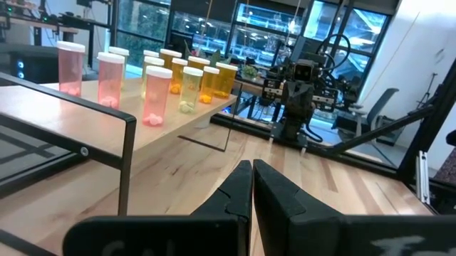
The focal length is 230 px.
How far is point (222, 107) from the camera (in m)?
0.438
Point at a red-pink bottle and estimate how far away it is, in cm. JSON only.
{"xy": [110, 73], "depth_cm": 25.5}
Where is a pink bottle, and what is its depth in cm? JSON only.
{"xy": [72, 50], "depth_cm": 25.6}
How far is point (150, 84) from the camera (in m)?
0.237
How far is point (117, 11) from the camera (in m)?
4.474
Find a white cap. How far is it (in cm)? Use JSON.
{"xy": [155, 71], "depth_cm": 23.1}
